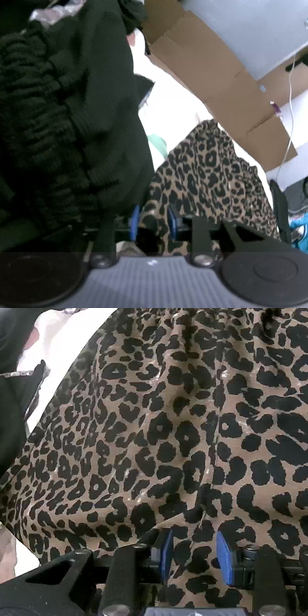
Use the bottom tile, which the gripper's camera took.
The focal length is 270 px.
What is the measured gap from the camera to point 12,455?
36.5cm

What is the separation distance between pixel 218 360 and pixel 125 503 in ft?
0.50

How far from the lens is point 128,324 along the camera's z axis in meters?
0.32

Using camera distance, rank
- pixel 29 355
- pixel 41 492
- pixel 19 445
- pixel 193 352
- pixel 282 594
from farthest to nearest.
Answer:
pixel 29 355 > pixel 19 445 > pixel 41 492 > pixel 193 352 > pixel 282 594

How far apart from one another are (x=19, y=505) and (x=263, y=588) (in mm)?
312

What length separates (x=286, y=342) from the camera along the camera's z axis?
193 millimetres

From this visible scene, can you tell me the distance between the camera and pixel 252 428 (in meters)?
0.18

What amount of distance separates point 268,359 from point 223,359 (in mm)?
40

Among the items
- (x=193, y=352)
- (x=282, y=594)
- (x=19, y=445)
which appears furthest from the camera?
(x=19, y=445)

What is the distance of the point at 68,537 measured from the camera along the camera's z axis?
0.24m

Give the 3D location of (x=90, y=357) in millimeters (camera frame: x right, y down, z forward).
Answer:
(-91, -143, 341)

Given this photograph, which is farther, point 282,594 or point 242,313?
point 242,313

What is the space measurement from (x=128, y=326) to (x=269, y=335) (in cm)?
19.3

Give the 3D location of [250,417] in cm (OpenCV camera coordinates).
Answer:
(7.1, -3.4, 18.4)

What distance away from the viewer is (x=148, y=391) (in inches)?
10.76

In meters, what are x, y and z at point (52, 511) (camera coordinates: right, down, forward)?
(-0.103, 0.048, 0.249)

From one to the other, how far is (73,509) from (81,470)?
5.3cm

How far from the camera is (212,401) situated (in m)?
0.23

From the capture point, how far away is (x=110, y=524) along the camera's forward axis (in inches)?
8.81

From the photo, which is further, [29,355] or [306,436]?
[29,355]

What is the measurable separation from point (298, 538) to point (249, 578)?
0.09 m

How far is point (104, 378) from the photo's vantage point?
30.0cm
